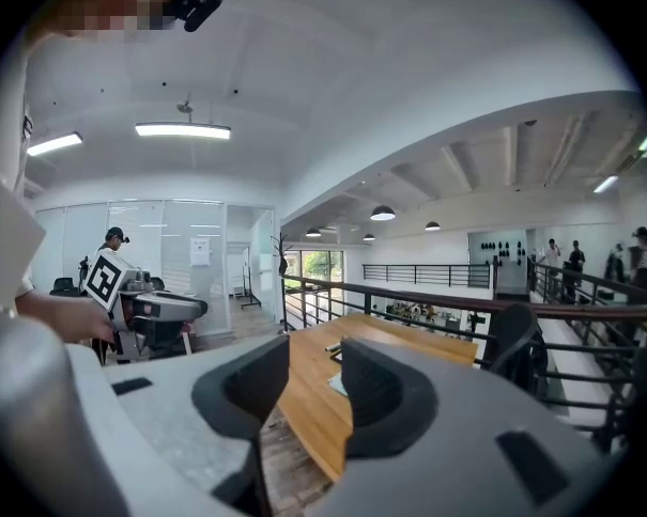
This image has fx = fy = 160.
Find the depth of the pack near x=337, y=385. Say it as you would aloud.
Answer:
fifty-three centimetres
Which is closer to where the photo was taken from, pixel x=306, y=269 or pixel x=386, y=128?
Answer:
pixel x=386, y=128
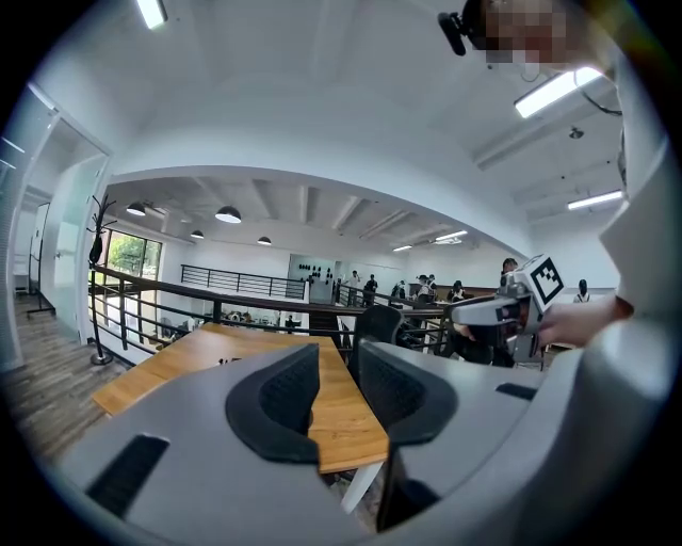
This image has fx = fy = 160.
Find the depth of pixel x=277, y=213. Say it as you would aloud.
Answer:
five hundred twenty-one centimetres
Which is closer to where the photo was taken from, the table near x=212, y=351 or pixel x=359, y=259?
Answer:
the table near x=212, y=351
